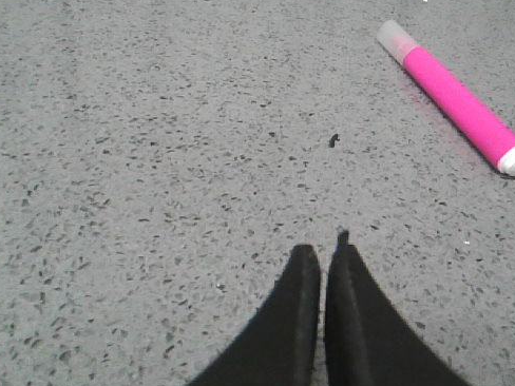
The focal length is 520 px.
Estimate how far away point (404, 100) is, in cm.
27.2
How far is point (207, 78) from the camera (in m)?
0.259
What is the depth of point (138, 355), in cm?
14.0
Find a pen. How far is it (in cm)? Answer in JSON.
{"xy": [502, 149], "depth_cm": 22.6}
